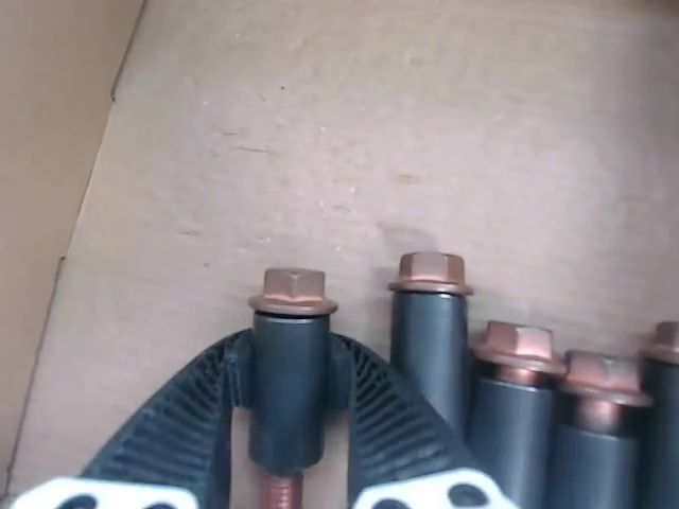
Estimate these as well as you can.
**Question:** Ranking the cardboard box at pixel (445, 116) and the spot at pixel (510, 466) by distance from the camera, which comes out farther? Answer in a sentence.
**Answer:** Of the cardboard box at pixel (445, 116) and the spot at pixel (510, 466), the more remote from the camera is the cardboard box at pixel (445, 116).

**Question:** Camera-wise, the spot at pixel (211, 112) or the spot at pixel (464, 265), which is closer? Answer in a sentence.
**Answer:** Comparing the spot at pixel (211, 112) and the spot at pixel (464, 265), the smaller distance from the camera belongs to the spot at pixel (464, 265).

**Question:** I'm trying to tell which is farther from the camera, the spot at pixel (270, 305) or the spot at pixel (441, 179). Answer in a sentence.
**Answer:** Out of the spot at pixel (270, 305) and the spot at pixel (441, 179), the one further from the camera is the spot at pixel (441, 179).

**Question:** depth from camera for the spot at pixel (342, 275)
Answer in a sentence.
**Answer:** The camera is separated from the spot at pixel (342, 275) by 134 millimetres.

